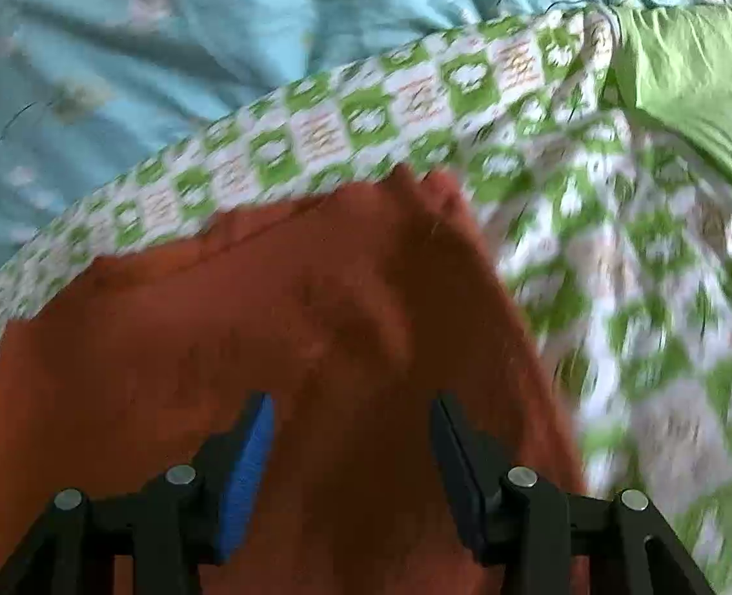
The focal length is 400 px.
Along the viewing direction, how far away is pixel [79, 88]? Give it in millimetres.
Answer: 291 millimetres
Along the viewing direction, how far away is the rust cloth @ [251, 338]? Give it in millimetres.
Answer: 234 millimetres
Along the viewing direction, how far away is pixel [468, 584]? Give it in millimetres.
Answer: 106 millimetres
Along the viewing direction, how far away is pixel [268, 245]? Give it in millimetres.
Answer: 271 millimetres
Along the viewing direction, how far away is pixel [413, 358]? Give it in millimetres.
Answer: 174 millimetres
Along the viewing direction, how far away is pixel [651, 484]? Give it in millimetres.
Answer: 116 millimetres
